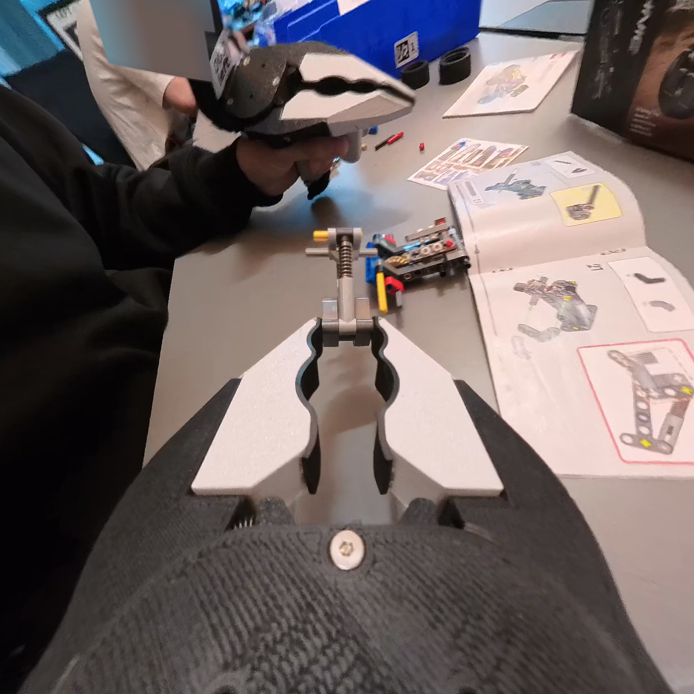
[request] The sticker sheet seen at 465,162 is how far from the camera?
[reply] That's 298 mm.
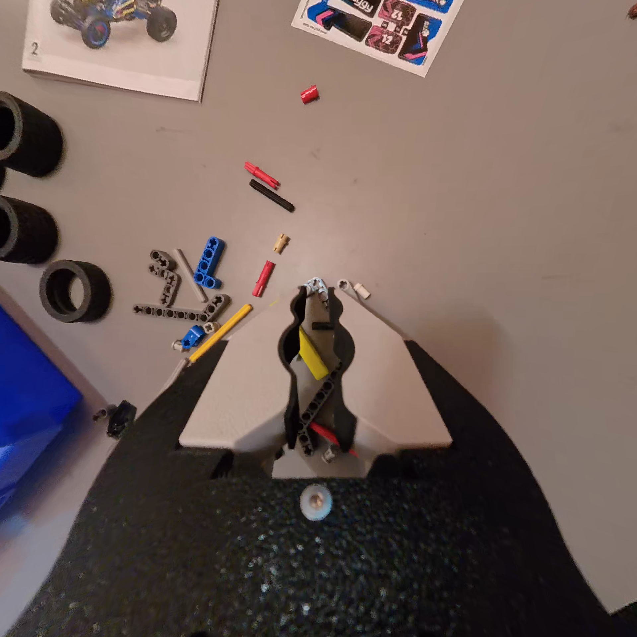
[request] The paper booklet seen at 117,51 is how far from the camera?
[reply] That's 172 mm.
